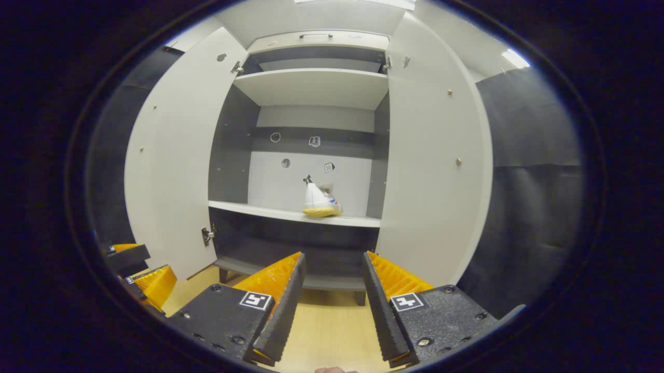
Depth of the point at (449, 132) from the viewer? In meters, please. 0.142
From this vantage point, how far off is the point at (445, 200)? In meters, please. 0.152
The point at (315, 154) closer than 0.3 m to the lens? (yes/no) no
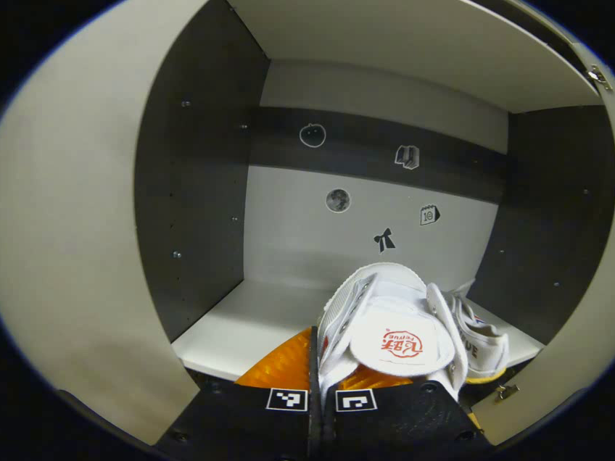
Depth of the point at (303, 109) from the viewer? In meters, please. 0.322
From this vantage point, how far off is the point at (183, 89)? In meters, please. 0.134
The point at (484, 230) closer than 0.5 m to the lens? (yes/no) yes
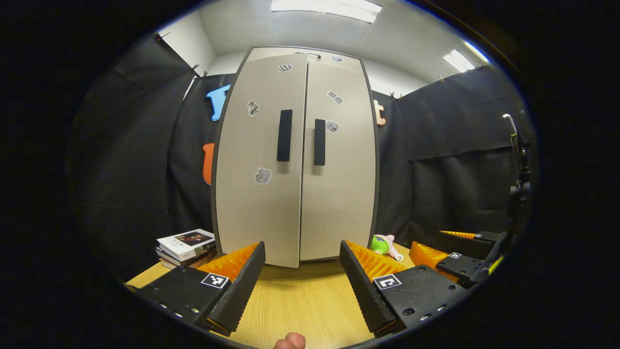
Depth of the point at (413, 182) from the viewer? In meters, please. 1.048
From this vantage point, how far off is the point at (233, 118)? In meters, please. 0.389
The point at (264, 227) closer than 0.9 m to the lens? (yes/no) yes
